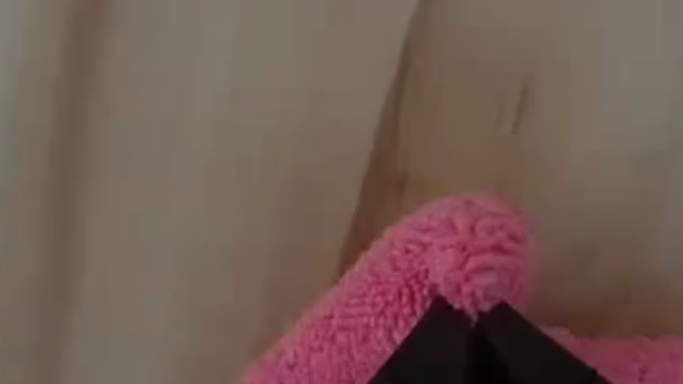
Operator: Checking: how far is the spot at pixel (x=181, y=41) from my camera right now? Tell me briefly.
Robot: The distance from the camera to the spot at pixel (x=181, y=41) is 6.0 inches.
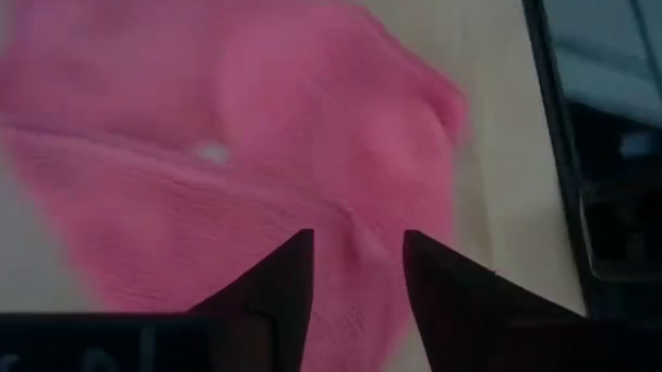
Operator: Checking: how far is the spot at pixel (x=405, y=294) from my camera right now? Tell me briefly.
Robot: The distance from the camera to the spot at pixel (x=405, y=294) is 6.4 inches.
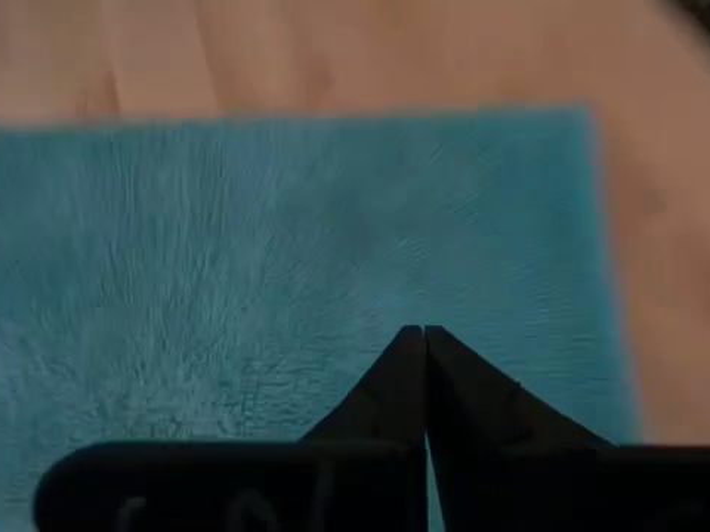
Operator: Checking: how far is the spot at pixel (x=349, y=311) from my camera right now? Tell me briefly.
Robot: The distance from the camera to the spot at pixel (x=349, y=311) is 6.6 inches.
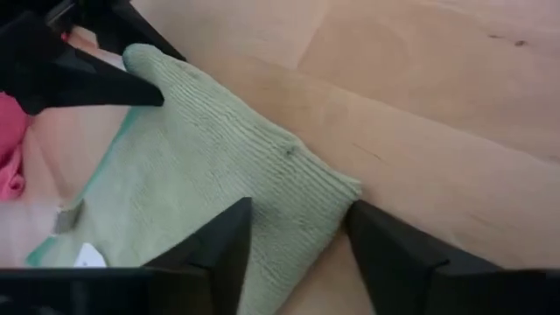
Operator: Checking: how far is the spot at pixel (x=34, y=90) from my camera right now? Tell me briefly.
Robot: The distance from the camera to the spot at pixel (x=34, y=90) is 6.5 inches.
